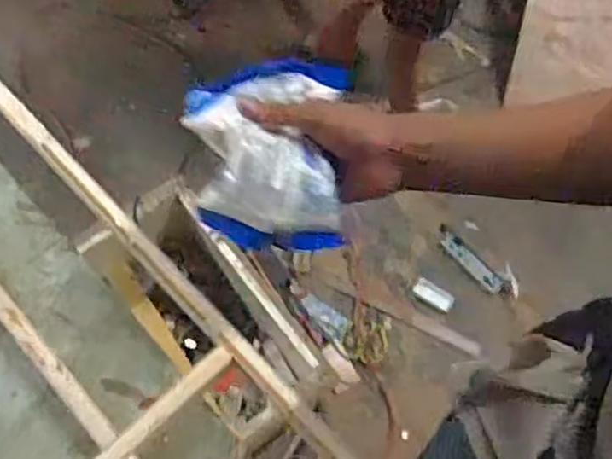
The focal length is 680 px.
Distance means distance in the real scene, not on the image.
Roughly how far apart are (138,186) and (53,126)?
0.295 m

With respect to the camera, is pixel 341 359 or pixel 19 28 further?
pixel 19 28

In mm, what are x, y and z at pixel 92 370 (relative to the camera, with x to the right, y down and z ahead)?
(-202, 134, 636)

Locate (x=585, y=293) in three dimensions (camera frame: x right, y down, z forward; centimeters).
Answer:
(63.8, 14.5, 155.1)

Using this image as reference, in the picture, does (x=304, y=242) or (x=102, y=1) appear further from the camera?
(x=102, y=1)

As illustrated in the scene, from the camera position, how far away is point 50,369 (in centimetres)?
60.1

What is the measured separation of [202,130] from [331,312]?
3.379 ft

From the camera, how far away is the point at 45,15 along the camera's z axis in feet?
6.676

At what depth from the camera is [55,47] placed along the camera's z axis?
2034 mm

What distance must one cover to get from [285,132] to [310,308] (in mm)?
1019

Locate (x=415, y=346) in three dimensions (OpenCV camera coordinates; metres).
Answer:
(0.246, 0.264, 1.522)

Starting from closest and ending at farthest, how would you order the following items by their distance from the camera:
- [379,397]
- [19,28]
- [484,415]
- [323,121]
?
[323,121] → [484,415] → [379,397] → [19,28]

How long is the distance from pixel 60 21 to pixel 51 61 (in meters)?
0.125

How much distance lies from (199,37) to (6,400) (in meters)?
1.541

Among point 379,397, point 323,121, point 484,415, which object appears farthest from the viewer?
point 379,397

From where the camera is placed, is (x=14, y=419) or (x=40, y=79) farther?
(x=40, y=79)

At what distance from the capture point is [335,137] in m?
0.523

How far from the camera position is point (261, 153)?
1.645 ft

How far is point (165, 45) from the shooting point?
2048mm

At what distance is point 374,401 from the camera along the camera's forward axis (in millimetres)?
1453

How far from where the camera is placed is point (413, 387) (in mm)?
1478

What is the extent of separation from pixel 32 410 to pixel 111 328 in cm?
10.4

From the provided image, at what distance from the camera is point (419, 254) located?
1.602 metres
